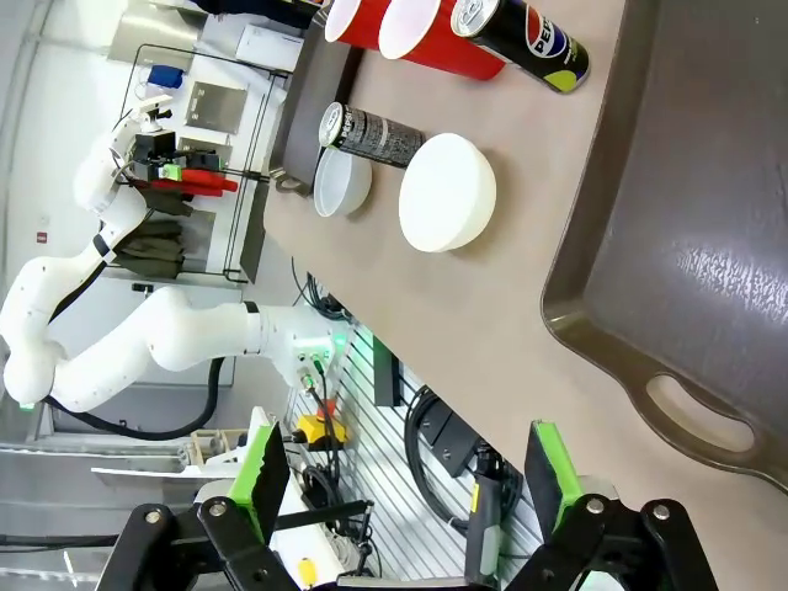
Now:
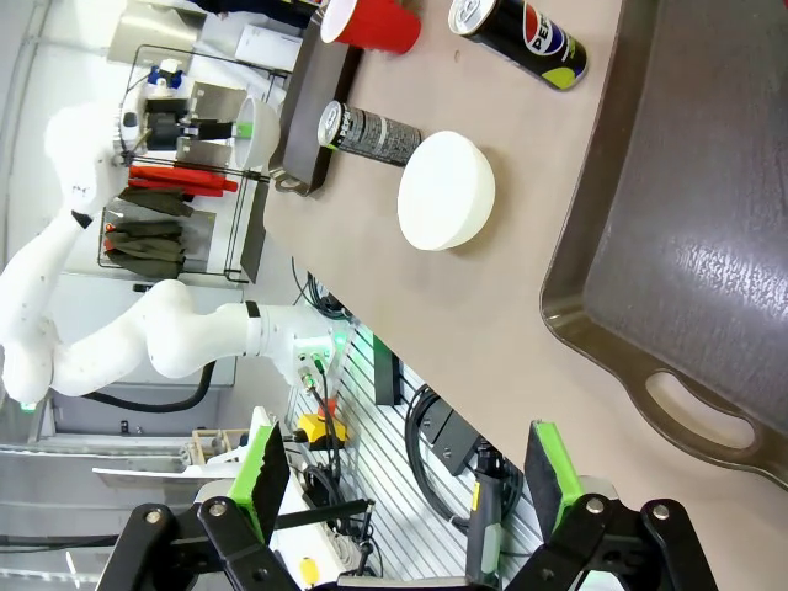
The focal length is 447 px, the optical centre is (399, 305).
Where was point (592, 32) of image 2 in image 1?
[594, 35]
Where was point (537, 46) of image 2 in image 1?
[539, 48]
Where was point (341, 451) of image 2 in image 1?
[340, 452]
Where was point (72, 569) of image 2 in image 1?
[69, 568]
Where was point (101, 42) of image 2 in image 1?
[102, 41]
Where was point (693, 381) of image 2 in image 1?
[694, 384]
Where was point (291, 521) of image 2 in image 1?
[290, 522]
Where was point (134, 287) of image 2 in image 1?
[133, 286]
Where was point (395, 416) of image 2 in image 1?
[395, 418]
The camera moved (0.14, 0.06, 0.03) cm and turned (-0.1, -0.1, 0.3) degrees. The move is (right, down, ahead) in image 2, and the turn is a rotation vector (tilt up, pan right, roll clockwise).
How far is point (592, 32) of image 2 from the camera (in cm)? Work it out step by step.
In image 1: (594, 35)
Lens distortion: too large to triangulate
Depth ≈ 31.0 cm
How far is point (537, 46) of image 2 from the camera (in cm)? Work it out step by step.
In image 1: (539, 48)
Lens distortion: too large to triangulate
Depth ≈ 28.7 cm
